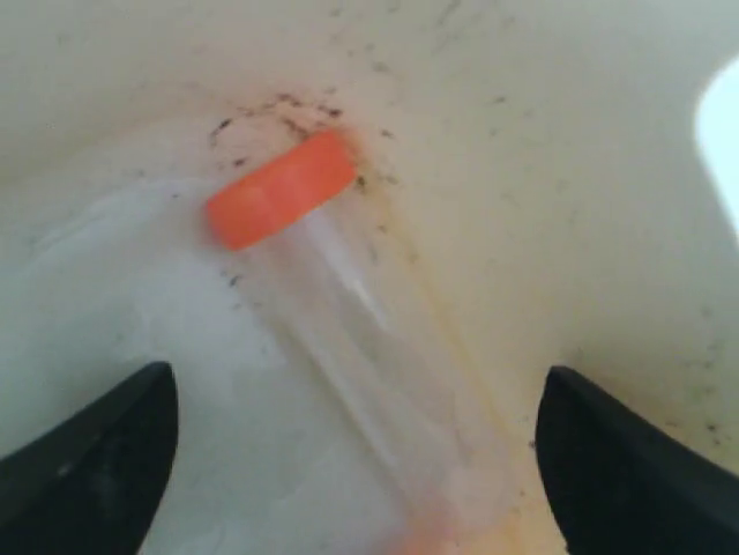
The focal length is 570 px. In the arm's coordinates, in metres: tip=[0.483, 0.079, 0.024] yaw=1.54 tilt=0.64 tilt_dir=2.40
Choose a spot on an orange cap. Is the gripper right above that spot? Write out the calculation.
Orange cap: at (275, 195)
Going straight down, the gripper lands at: (324, 390)
Gap right in the picture ~ -0.021 m
Gap up in the picture ~ 0.041 m
Picture right, in the arm's axes = (cos(yaw), sin(yaw)) = (cos(1.54), sin(1.54)) = (0.031, 1.000)
Picture up, in the arm's axes = (-sin(yaw), cos(yaw)) = (-1.000, 0.031)
Move = gap right * picture right + gap up * picture up = -0.021 * (0.031, 1.000) + 0.041 * (-1.000, 0.031) = (-0.042, -0.020) m
New position = tip + move = (0.483, 0.079) + (-0.042, -0.020) = (0.441, 0.059) m
Distance to move = sqrt((-0.042)**2 + (-0.020)**2) = 0.047 m
Lined up (within 0.02 m)? 0.047 >= 0.02, so no
